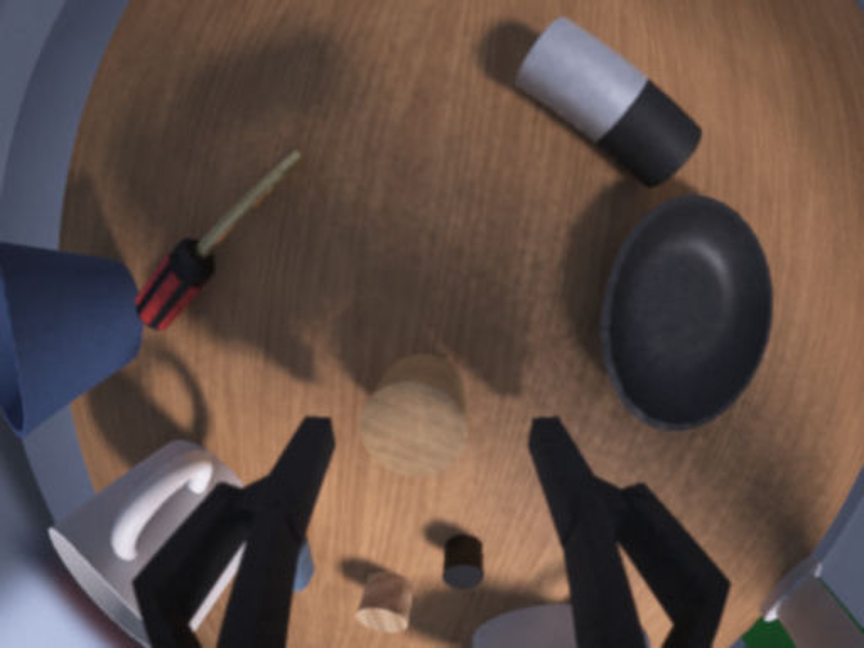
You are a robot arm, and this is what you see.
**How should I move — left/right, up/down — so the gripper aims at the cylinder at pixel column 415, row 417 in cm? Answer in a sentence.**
The alignment correction needed for the cylinder at pixel column 415, row 417 in the gripper's frame is 0.5 cm to the left and 1.2 cm up.

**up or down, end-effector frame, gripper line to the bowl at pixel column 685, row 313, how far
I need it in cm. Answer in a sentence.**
In the wrist view, the vertical jog that puts the tool tip in line with the bowl at pixel column 685, row 313 is 3.8 cm up.

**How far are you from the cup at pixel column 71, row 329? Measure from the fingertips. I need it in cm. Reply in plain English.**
Straight-line range from the fingertips to the cup at pixel column 71, row 329: 15.6 cm.

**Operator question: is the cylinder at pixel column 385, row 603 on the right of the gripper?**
no

